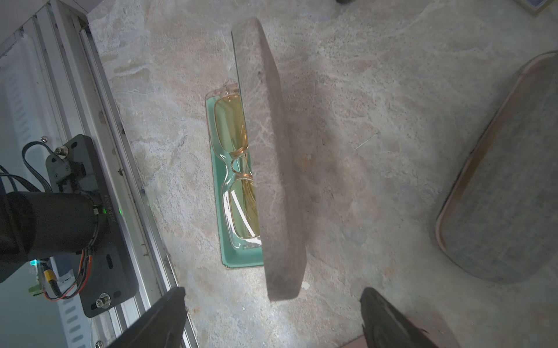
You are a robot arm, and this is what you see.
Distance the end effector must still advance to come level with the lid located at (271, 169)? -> 1.6 inches.
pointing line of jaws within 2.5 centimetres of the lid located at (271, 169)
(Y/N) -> N.
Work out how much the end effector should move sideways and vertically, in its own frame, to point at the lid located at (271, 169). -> Left 0.1 inches / up 1.7 inches.
